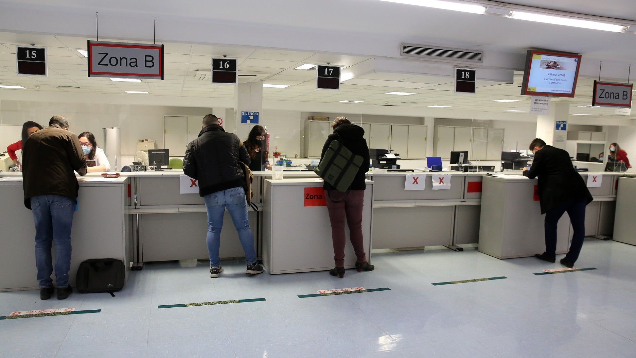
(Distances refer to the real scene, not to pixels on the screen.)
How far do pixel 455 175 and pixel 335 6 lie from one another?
2.56 m

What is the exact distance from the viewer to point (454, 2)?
12.2 ft

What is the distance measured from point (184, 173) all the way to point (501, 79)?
4971 mm

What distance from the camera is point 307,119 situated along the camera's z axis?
10562 mm

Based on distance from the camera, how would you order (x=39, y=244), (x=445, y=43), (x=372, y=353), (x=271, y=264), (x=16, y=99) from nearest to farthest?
(x=372, y=353)
(x=39, y=244)
(x=271, y=264)
(x=445, y=43)
(x=16, y=99)

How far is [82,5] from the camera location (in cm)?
412

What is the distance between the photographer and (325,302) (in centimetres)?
343

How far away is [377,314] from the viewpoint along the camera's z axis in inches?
127

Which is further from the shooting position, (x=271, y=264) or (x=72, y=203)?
(x=271, y=264)

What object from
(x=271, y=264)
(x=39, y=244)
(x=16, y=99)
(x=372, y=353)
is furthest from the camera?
(x=16, y=99)

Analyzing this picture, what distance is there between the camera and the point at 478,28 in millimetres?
4723

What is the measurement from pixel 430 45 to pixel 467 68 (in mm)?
766

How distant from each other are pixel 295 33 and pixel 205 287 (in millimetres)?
3123

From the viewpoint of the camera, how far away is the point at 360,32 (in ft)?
16.7

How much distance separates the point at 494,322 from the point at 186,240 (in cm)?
303

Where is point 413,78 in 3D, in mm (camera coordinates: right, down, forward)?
(1525, -1598, 6488)

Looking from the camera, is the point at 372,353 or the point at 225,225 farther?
the point at 225,225

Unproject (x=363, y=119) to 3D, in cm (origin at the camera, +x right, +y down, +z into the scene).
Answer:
(127, -168, 1154)

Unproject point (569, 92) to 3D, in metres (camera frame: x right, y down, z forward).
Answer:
(3.56, -1.22, 5.78)

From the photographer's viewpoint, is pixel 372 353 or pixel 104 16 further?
pixel 104 16

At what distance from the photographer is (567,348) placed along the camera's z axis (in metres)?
2.77

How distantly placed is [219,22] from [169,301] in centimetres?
309

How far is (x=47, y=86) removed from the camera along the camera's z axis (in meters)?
9.20
